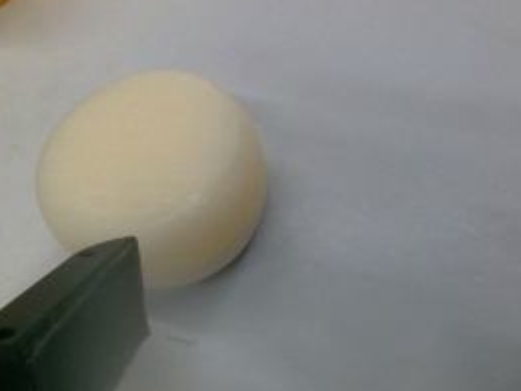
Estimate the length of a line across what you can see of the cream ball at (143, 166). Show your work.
Physical size: about 6.8 cm
Endpoints: (54, 127), (259, 219)
Size in the image = sqrt((259 - 54)^2 + (219 - 127)^2) = 225 px
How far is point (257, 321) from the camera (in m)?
0.137
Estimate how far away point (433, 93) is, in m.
0.167
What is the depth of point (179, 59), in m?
0.189
